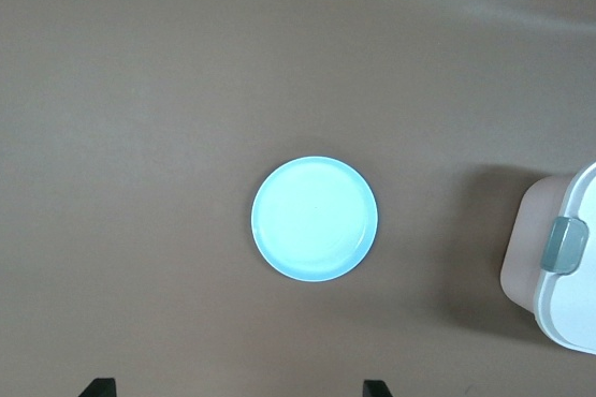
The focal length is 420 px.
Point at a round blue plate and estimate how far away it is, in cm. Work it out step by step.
Pixel: (315, 220)
Edges: (250, 219), (378, 219)
Apparent span = 378 - 250 = 128 px
Real span ≈ 18.9 cm
Depth = focal length × real span / apparent span = 420 × 18.9 / 128 = 62.0 cm
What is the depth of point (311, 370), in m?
0.665
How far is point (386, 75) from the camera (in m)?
0.602
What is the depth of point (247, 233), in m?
0.637
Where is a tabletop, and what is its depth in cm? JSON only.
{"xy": [80, 145], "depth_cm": 62.4}
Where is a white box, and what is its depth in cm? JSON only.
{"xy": [567, 273], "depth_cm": 47.8}
